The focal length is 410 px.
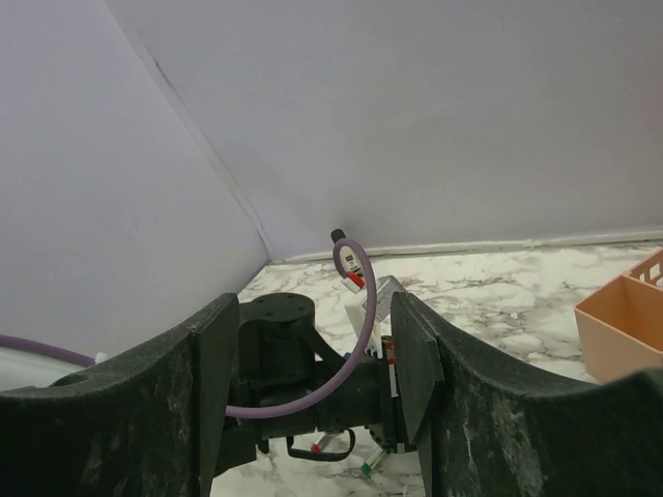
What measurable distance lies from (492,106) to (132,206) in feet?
2.101

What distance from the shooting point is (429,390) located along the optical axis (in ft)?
0.312

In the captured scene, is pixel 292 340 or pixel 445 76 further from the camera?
pixel 445 76

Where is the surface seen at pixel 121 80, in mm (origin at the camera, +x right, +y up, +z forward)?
(-397, 320, 758)

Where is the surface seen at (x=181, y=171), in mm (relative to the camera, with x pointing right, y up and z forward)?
(-315, 164, 845)

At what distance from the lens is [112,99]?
2.434 ft

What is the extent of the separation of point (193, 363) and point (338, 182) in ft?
2.301

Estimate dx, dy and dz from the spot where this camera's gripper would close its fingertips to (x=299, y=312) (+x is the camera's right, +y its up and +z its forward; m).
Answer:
(-0.020, -0.032, 0.181)

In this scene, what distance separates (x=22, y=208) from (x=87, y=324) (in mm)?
211

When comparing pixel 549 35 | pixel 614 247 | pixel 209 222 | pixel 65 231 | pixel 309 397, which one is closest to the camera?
pixel 309 397

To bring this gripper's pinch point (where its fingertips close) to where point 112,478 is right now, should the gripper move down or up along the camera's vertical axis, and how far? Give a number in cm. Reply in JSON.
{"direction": "down", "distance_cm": 1.8}

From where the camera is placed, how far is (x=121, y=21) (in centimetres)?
76.5

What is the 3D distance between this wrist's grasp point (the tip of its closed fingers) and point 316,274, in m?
0.691

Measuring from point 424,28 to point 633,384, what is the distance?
0.605 m

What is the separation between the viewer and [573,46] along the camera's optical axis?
1.576 feet

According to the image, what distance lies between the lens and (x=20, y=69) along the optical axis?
632mm

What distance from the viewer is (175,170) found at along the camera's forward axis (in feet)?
2.737

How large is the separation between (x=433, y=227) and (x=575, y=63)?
0.328 m

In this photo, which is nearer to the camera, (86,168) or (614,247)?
(614,247)

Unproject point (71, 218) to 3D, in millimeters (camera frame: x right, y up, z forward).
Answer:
(-439, 53, 678)

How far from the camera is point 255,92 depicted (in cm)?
74.9

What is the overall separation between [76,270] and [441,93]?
651 mm

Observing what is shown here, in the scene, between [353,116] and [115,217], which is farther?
[115,217]

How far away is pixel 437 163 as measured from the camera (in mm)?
657

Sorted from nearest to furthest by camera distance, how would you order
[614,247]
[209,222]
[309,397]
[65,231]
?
1. [309,397]
2. [614,247]
3. [65,231]
4. [209,222]

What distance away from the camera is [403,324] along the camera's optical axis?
0.409 feet

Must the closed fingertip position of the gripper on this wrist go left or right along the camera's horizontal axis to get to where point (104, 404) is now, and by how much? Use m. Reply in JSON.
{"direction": "left", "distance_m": 0.027}
